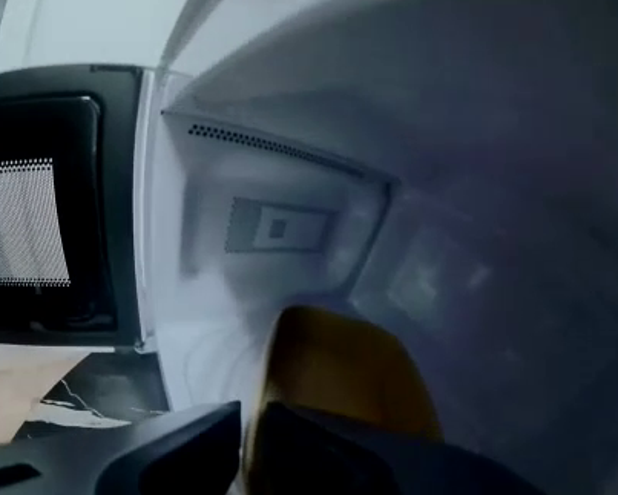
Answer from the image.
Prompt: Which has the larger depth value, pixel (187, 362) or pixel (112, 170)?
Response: Pixel (187, 362) is the farther one.

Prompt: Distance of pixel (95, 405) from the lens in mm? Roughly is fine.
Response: Looks like 116 millimeters.

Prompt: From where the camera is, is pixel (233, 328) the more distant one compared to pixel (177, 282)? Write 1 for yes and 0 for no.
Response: 1

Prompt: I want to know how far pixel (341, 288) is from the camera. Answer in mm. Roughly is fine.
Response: Its depth is about 321 millimeters.

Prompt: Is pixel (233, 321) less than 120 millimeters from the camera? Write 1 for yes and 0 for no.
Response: 0

